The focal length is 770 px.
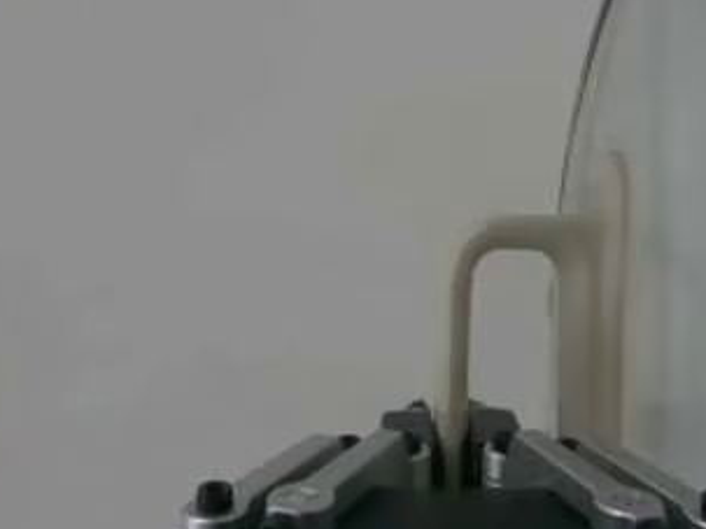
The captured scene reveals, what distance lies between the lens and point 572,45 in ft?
1.74

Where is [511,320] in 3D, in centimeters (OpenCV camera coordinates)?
(11.7, 4.1, 55.9)

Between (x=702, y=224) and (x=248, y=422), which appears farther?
(x=248, y=422)

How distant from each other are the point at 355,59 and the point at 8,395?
1.198ft

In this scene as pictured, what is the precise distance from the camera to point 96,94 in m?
0.57

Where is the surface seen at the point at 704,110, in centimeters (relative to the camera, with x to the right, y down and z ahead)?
(21.8, -9.5, 45.3)

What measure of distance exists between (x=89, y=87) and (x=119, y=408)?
0.24 meters

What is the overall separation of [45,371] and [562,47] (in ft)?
1.49

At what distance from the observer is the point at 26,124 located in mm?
580

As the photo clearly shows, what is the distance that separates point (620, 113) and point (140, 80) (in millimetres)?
348

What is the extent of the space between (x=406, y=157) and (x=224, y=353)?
199 mm

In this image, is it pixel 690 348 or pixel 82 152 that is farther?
pixel 82 152

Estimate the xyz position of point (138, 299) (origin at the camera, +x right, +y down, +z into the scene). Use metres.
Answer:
(-0.158, 0.025, 0.588)

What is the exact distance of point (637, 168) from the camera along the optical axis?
0.53 metres

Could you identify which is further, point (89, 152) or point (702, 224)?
point (89, 152)

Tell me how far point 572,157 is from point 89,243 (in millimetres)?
361

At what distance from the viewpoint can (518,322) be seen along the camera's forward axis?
0.56m

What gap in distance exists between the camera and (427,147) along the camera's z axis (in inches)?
21.69

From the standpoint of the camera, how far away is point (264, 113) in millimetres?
560

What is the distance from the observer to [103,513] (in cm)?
61.3

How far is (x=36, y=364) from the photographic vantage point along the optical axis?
604mm
